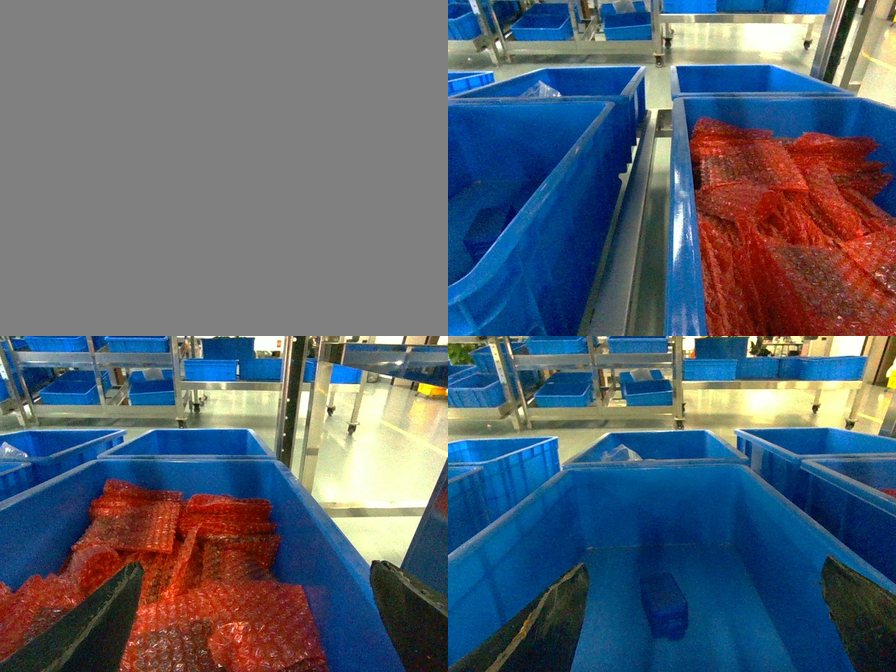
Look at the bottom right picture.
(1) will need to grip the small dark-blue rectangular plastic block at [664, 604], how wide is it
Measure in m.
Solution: Approximately 0.054 m.
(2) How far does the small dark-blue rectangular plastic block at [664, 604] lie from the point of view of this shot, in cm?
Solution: It's roughly 33.6 cm from the lens.
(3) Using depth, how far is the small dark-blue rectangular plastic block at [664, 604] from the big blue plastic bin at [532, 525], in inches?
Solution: Estimated: 7.2 in.
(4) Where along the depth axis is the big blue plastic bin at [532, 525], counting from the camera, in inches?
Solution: It's roughly 13.4 in from the lens.
